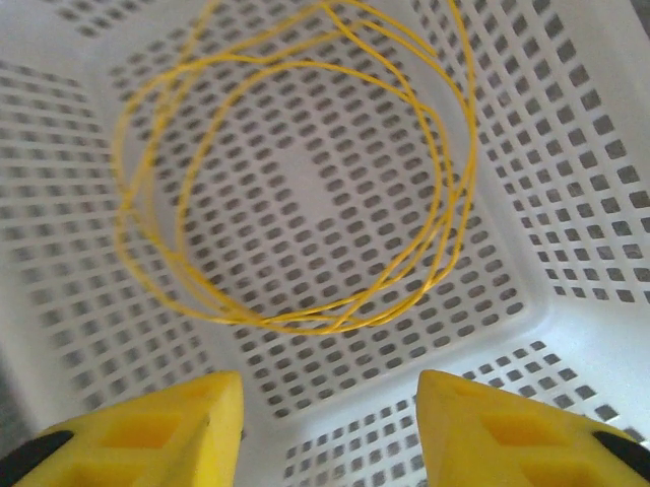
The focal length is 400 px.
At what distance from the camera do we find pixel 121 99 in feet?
0.85

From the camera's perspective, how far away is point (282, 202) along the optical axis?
24.8cm

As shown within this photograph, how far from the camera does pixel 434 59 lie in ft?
0.74

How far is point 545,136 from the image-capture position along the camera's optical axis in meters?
0.18

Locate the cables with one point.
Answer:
(316, 327)

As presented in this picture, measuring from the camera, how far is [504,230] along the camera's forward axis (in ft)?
0.76

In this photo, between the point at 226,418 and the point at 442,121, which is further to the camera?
the point at 442,121

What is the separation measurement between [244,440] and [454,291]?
15.5cm

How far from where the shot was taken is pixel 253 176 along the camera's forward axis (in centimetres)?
24.9

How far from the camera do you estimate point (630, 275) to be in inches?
6.61

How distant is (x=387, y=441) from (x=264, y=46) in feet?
0.79

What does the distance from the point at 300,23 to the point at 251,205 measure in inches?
4.58

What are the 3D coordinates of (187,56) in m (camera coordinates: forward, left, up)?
(0.252, 0.091, 0.118)

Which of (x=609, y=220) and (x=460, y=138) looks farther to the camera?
(x=460, y=138)

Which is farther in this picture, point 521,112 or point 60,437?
point 521,112

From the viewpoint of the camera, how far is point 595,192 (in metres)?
0.17

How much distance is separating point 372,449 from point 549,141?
0.576 ft

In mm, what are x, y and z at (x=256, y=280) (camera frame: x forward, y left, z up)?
(251, 46, -25)
